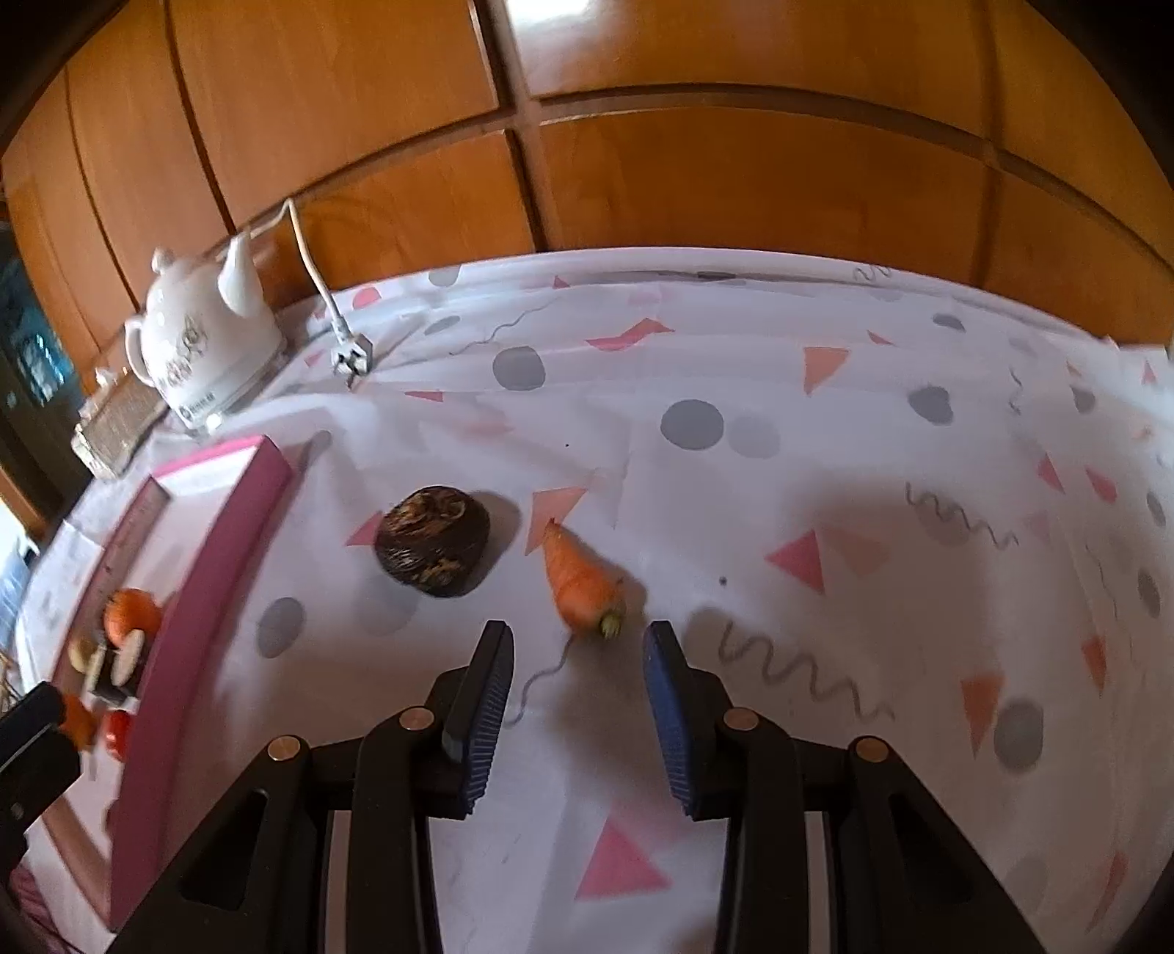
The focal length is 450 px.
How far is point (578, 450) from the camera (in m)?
0.211
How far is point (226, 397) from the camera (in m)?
0.331
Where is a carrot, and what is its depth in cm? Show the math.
Position in the image: (588, 601)
Endpoints: (555, 604), (596, 565)
Span in the image = √((596 − 555)² + (604 − 565)²) = 57 px
Real span ≈ 1.9 cm
Distance = focal length × real span ÷ span in the image = 450 × 1.9 ÷ 57 = 15.0 cm
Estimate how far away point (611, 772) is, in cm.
12.0
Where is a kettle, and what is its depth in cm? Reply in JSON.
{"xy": [205, 339], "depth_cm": 28.6}
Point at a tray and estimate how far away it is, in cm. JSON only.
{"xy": [189, 531], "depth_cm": 22.9}
